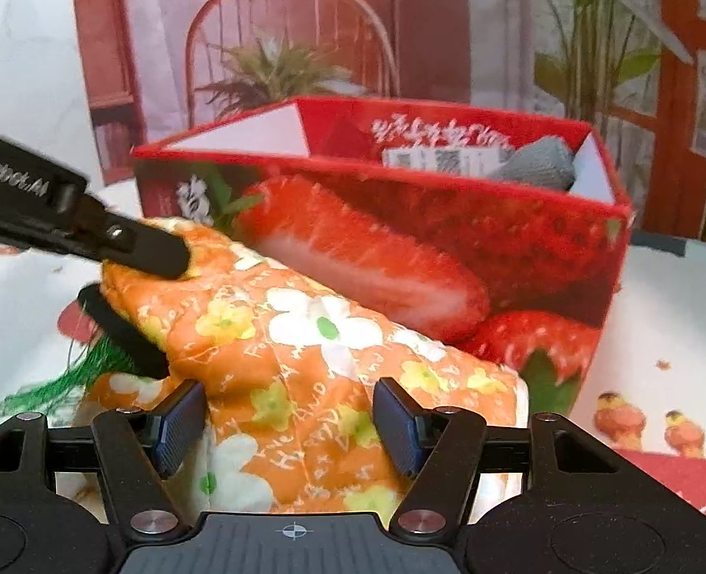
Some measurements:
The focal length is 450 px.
From where the picture was taken, the red strawberry box at (432,220) is about 21 centimetres away.
When the orange floral cloth at (303,349) and the spot at (549,108) are compared by camera distance, the farther is the spot at (549,108).
The spot at (578,221) has a depth from the camera of 18 centimetres.
Between the spot at (397,62) and the spot at (639,119), the one closer to the camera is the spot at (639,119).
The spot at (481,186) is at a depth of 19 centimetres.
